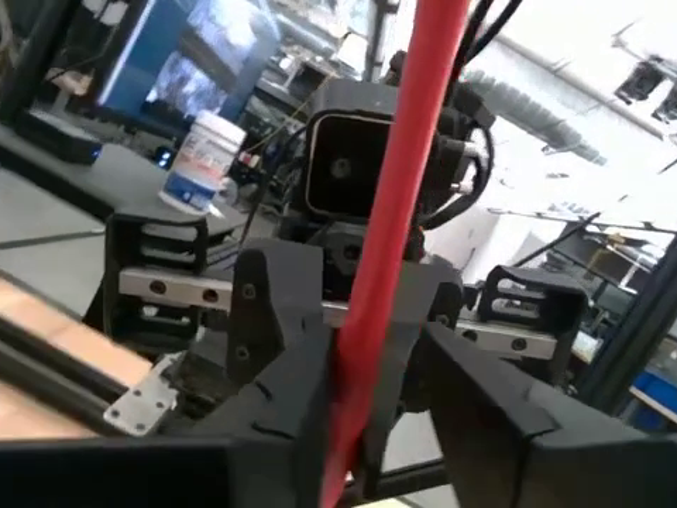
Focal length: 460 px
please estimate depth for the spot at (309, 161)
Measured from the camera, the spot at (309, 161) is 0.6 feet away.
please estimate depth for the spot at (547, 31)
Measured from the camera, the spot at (547, 31) is 11.4 feet away.
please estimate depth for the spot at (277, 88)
Measured from the camera, the spot at (277, 88) is 14.4 feet away.
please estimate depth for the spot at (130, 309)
Measured from the camera, the spot at (130, 309) is 0.6 feet away.
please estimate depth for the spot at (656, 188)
Measured from the camera, the spot at (656, 188) is 12.8 feet away.
